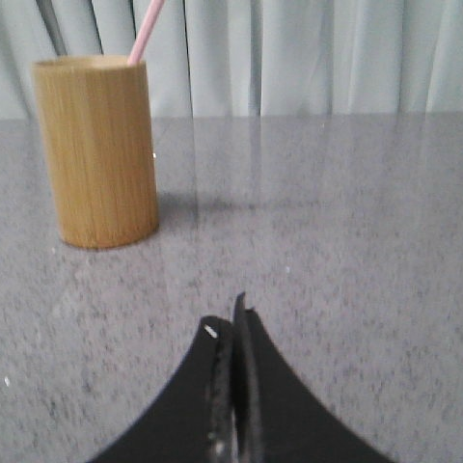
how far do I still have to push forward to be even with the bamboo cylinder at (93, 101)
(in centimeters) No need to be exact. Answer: about 23 cm
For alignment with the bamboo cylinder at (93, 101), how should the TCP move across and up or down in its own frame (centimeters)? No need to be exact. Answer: 9 cm to the left, 3 cm up
